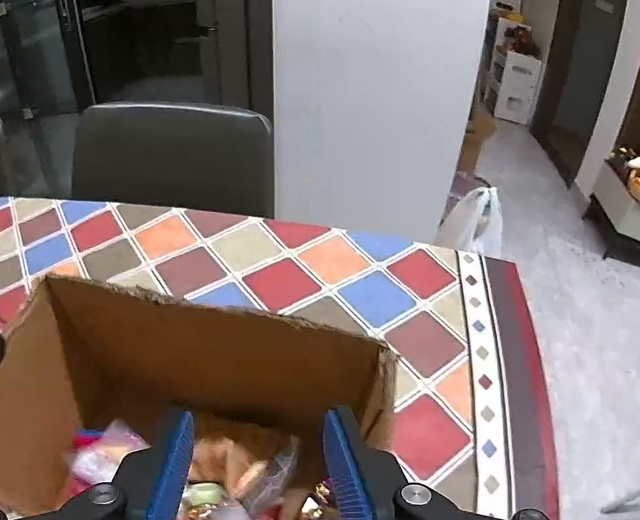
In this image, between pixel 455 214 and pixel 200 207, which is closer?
pixel 200 207

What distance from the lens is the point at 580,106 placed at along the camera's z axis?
7.294 feet

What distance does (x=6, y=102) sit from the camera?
4.366 ft

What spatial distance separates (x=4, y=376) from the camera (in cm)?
19.1

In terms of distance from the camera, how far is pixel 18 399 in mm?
204

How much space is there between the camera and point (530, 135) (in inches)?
113.47

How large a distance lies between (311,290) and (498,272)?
25.2 centimetres

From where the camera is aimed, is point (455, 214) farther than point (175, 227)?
Yes

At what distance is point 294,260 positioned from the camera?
0.486 metres

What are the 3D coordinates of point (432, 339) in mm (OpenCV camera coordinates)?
(120, 81, 417)

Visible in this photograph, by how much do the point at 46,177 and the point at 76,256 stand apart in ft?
5.123

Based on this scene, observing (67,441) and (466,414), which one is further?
(466,414)

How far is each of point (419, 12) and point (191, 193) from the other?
0.838 meters

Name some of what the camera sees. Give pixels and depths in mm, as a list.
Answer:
- box [200,354]: 259 mm

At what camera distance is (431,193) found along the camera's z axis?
1.358 metres

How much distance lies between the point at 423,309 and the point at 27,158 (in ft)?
6.278

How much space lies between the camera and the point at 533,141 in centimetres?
280.5

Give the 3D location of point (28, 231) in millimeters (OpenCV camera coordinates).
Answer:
(-431, -56, 500)
